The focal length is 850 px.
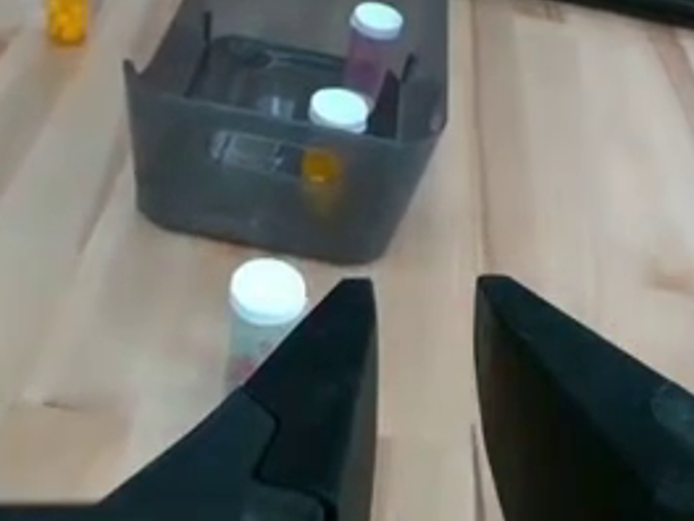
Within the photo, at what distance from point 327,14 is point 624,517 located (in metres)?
0.479

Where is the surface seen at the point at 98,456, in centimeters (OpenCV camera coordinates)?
(-8.9, 6.9, 31.5)

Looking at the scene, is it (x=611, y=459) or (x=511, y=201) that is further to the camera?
(x=511, y=201)

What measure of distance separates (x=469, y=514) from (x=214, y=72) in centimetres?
29.1

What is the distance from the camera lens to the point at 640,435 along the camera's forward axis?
0.222ft

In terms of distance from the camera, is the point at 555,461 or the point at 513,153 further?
the point at 513,153

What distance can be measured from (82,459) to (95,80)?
9.31 inches

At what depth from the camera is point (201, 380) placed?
13.57 inches

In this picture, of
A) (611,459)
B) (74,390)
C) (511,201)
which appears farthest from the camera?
(511,201)

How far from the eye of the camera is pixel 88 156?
42.5 centimetres

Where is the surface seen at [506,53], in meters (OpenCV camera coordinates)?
(0.108, -0.141, 0.571)

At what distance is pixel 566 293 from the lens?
0.417 m

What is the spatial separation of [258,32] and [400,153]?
0.210 m

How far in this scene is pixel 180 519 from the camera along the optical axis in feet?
0.117

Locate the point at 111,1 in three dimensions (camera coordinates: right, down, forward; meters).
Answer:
(-0.149, -0.165, 0.532)

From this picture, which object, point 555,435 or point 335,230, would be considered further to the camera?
point 335,230

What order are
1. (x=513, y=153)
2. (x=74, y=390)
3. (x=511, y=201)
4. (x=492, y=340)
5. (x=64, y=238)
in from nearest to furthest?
(x=492, y=340), (x=74, y=390), (x=64, y=238), (x=511, y=201), (x=513, y=153)

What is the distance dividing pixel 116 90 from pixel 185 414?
212 mm

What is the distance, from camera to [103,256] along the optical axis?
0.381 m

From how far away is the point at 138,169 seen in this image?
38.1 cm

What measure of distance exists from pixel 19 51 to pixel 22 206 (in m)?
0.129

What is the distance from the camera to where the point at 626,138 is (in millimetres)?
525

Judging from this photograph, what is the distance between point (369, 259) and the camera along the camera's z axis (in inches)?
15.95
